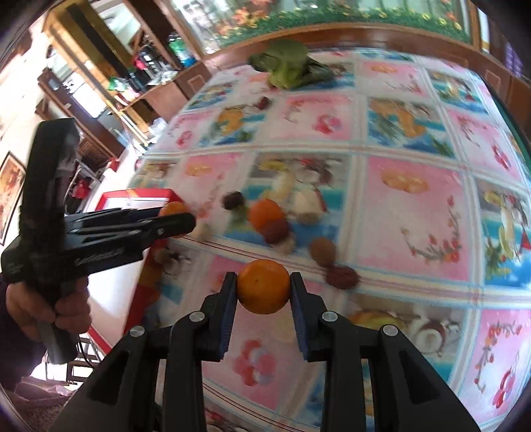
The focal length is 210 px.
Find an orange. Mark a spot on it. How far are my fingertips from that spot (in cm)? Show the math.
Where the fingertips would meet: at (265, 281), depth ≈ 12.9 cm
Orange: at (262, 291), depth ≈ 10.3 cm
Ahead = object depth − fingertip depth = 10.3 − 12.9 = -2.6 cm
Right of the fingertips ≈ -0.1 cm
Down from the fingertips ≈ -0.2 cm
Straight-line distance = √(ahead² + right² + down²) = √((-2.6)² + (-0.1)² + (-0.2)²) = 2.6 cm
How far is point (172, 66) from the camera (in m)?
1.08
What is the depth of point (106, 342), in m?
0.21
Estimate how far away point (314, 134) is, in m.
0.25
